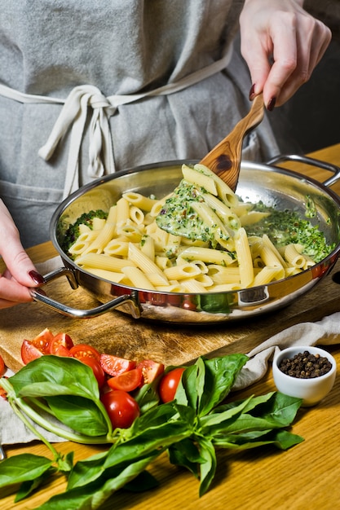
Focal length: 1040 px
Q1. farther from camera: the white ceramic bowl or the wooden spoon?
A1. wooden spoon

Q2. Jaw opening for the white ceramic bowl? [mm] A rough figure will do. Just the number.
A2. 58

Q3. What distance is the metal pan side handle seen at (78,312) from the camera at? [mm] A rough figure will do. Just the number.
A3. 1000

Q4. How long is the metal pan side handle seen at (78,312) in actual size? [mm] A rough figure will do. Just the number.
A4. 110

